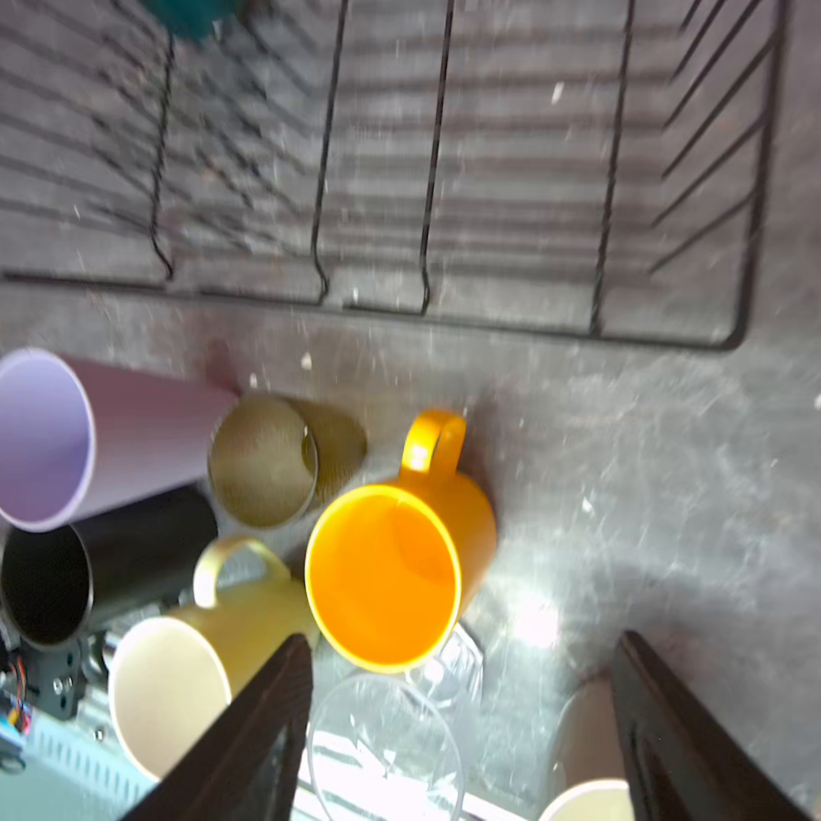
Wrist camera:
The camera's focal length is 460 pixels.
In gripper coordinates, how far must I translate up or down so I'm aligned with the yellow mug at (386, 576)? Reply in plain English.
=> Move 13.3 cm down.
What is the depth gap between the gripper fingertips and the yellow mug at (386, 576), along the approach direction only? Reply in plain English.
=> About 15.0 cm.
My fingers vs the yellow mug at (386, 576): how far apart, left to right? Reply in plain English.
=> 4.6 cm left, more or less.
